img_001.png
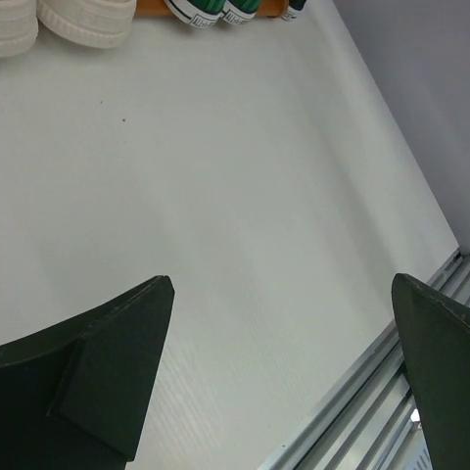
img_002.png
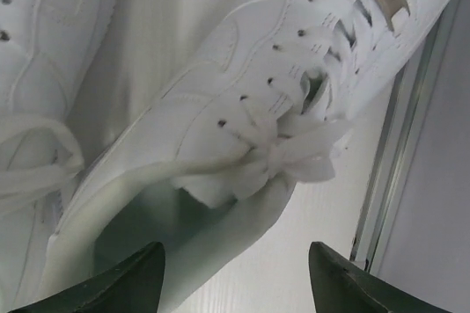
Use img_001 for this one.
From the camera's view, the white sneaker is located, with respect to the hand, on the left.
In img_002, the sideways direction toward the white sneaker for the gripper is left.
